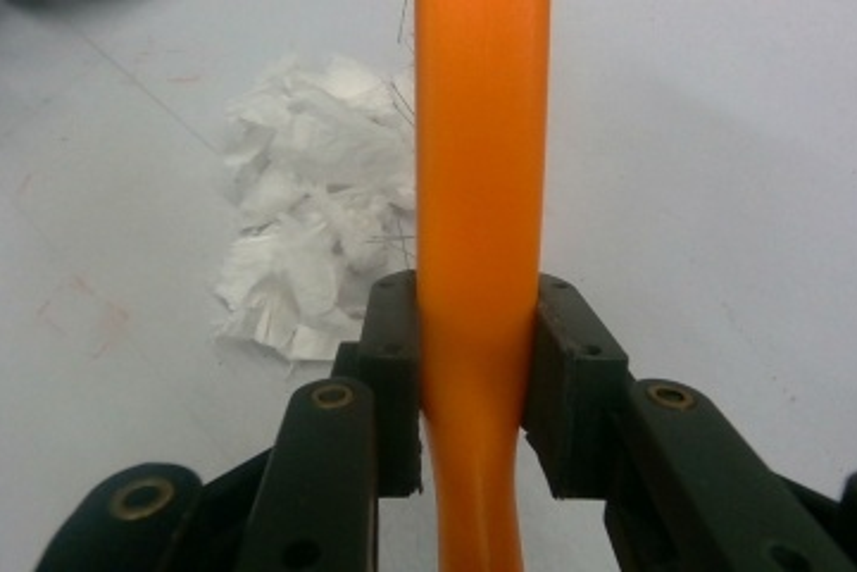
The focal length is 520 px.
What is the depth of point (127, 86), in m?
0.294
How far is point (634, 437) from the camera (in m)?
0.068
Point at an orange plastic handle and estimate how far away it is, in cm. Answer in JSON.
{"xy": [482, 36], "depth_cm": 7.8}
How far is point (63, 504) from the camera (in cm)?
21.1
